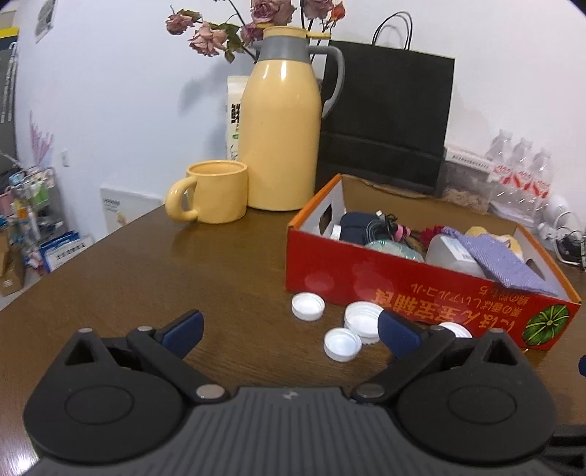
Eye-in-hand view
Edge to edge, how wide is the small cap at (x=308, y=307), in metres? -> approx. 0.03 m
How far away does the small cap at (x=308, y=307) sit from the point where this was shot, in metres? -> approx. 0.24 m
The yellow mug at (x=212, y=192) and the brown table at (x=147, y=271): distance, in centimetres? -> approx. 15 cm
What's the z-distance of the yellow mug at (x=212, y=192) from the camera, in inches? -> approx. 15 in
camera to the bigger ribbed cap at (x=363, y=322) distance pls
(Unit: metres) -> approx. 0.22 m
